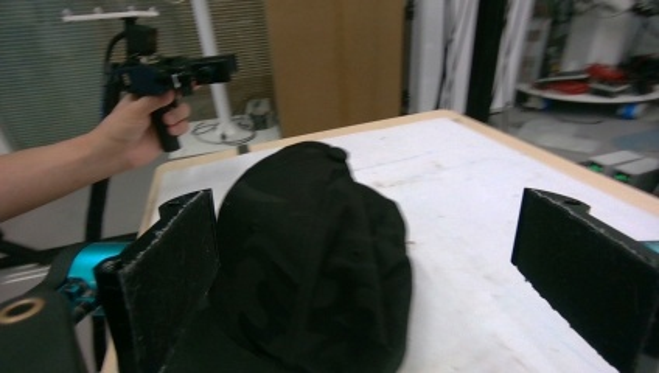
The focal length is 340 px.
Input: Work out how far the point at (401, 153) is from the camera's viewpoint. Measure in cm. Just the number.
Output: 52
Input: What's the camera's distance to the point at (415, 243), in cm? Just the number.
Output: 33
Input: Depth to the point at (123, 205), please. Measure in cm. Just the number.
Output: 174
Input: How far back from the lens is the point at (352, 84), in cm? Just the number.
Output: 193
